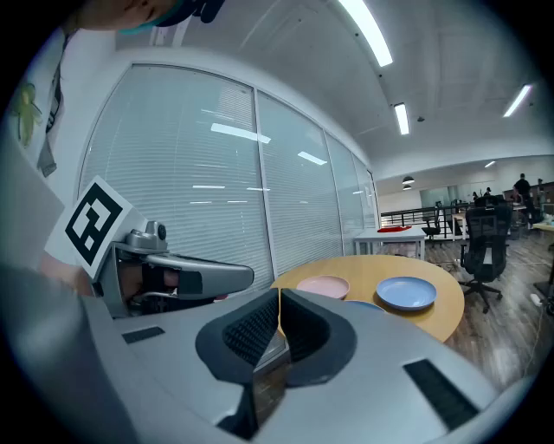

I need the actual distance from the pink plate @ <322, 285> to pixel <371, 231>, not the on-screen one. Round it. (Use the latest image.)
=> 213 cm
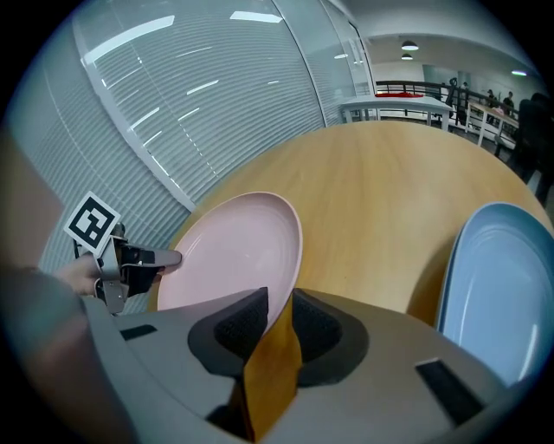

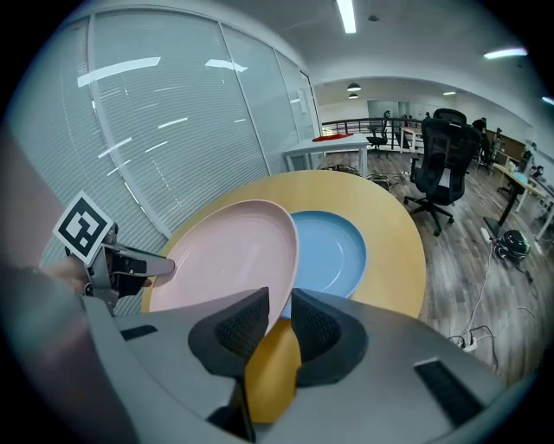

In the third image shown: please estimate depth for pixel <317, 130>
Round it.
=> 294 cm
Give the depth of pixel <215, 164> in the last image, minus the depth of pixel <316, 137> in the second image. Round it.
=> 42 cm
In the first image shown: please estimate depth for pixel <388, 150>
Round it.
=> 319 cm
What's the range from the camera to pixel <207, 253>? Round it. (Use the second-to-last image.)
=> 18 cm
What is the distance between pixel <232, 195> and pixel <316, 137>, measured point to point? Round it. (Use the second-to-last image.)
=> 38 cm
